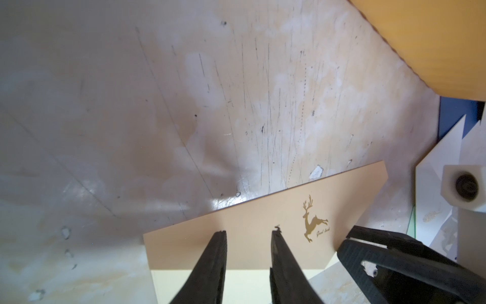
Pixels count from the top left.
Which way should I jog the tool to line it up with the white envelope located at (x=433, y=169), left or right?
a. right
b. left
a
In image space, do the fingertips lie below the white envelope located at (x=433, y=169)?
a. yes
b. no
a
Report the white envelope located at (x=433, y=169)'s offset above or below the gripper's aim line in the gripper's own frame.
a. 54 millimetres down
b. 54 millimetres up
a
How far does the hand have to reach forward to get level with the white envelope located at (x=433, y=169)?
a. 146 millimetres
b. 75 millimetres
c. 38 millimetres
a
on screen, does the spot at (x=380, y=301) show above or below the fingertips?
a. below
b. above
a
